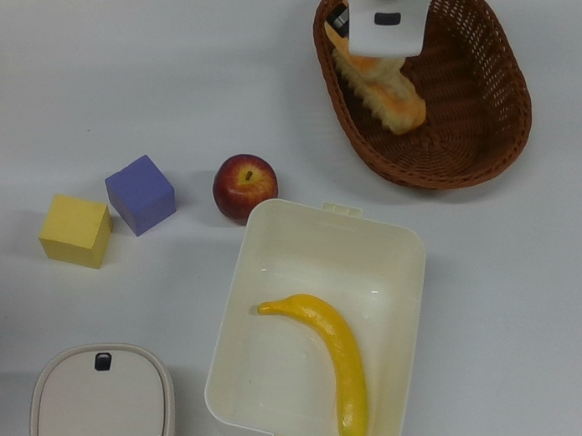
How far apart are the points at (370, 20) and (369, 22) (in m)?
0.002
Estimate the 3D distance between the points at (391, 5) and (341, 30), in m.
0.125
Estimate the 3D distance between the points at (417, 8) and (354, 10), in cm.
5.2
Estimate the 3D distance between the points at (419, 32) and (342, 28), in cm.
12.8
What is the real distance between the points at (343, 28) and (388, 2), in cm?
12.3
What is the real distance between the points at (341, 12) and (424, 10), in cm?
14.5
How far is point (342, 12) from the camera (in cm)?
74.5
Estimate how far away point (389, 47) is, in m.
0.643
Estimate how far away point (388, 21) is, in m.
0.635
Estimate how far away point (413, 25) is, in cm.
63.4
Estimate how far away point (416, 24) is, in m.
0.633
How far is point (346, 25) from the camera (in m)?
0.749
